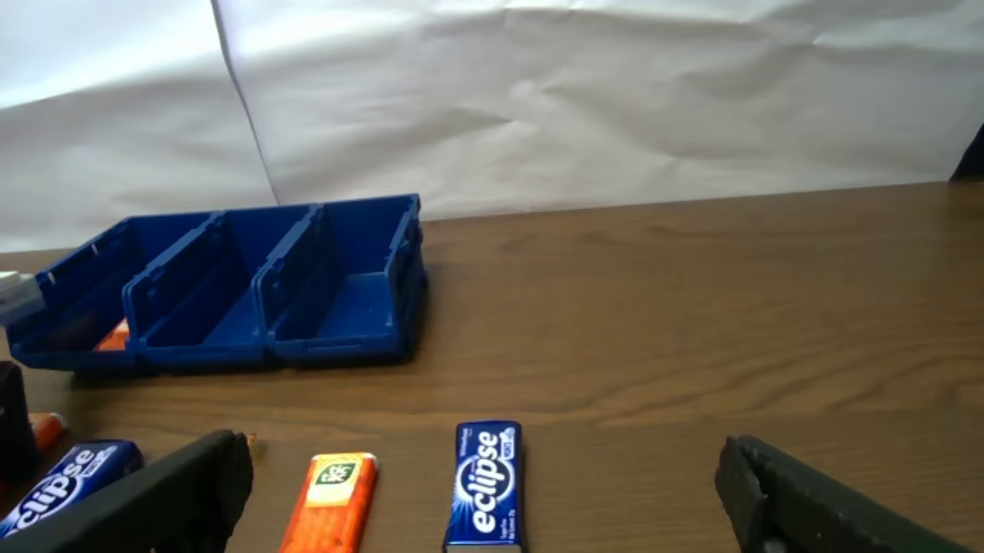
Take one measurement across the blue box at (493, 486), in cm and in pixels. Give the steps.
Physical size ≈ 3.3 cm
Edge pixels: (454, 486), (517, 486)
Apparent size = 517 - 454 = 63 px
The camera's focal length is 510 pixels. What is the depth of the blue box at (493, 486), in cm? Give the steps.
Distance = focal length · physical size / apparent size = 510 · 3.3 / 63 = 26.7 cm
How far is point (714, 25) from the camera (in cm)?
50.7
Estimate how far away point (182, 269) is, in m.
0.418
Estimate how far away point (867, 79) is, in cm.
53.6
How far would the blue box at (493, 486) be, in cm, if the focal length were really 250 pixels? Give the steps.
Distance = focal length · physical size / apparent size = 250 · 3.3 / 63 = 13.1 cm
